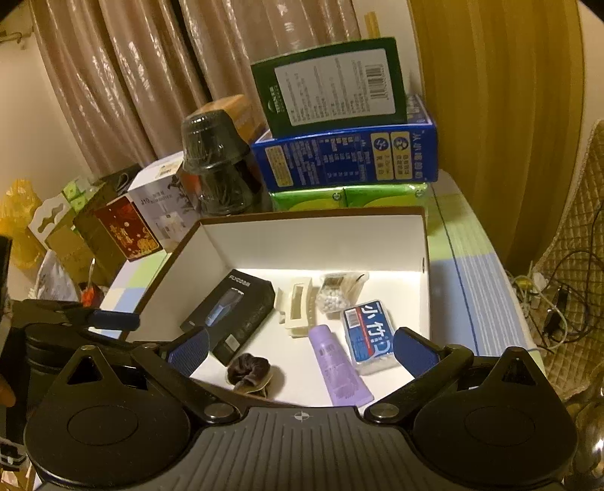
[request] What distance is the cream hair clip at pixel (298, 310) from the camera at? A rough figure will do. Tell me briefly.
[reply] Approximately 15 inches.
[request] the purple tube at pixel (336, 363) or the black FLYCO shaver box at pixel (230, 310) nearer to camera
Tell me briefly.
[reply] I'd say the purple tube.
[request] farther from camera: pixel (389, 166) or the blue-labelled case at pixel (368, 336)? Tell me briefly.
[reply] Pixel (389, 166).
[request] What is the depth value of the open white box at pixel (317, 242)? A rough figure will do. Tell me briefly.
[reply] I'd say 16 inches.
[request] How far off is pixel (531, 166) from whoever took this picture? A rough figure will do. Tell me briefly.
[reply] That's 21 inches.
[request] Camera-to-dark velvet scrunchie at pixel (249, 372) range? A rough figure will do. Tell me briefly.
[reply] 13 inches, roughly.
